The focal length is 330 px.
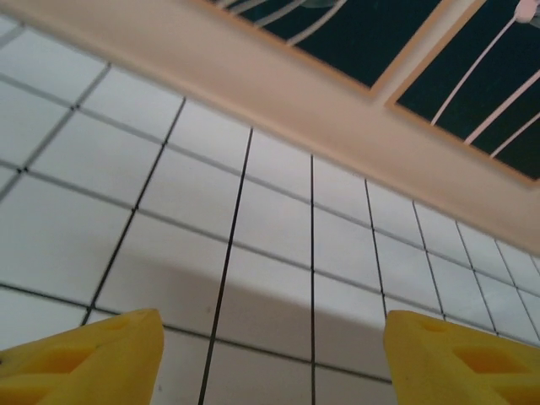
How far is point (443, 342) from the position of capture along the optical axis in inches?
2.80

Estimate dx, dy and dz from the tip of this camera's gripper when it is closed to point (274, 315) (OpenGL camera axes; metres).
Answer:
(0.005, -0.073, -0.228)

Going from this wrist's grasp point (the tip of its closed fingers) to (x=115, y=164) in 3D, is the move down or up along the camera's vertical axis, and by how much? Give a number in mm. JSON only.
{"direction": "up", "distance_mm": 75}

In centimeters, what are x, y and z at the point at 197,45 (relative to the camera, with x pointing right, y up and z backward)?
(-9.3, 21.0, -43.8)

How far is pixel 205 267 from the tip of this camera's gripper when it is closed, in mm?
235

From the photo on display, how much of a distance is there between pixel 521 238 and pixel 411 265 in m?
0.363

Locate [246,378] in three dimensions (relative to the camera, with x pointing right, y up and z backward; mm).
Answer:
(-18, -145, -276)

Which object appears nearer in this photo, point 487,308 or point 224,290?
point 224,290

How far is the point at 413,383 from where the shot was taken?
77 millimetres

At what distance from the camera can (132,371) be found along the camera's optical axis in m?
0.075

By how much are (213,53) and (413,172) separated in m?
0.373

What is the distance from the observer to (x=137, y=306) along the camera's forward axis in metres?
0.271

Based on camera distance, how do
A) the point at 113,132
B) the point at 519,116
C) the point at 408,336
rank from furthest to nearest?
the point at 519,116 > the point at 113,132 > the point at 408,336

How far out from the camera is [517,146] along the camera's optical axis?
20.30 inches

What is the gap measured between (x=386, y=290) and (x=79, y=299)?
331mm

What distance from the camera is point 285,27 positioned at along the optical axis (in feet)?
1.360

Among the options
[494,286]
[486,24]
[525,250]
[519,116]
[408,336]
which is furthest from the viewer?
[525,250]

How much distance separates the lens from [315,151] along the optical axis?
0.518 metres

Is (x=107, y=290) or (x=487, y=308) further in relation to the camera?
(x=487, y=308)

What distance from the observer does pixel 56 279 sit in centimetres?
25.5

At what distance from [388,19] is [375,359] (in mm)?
388

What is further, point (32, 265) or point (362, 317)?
point (362, 317)

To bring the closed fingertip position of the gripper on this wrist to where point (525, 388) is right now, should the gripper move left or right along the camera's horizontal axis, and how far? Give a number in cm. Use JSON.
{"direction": "right", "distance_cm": 4.4}

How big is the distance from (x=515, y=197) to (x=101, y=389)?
0.714 metres

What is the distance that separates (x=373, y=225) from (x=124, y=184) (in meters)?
0.330

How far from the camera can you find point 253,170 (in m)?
0.428

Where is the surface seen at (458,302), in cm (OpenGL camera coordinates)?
(26.5, -13.7, -46.1)
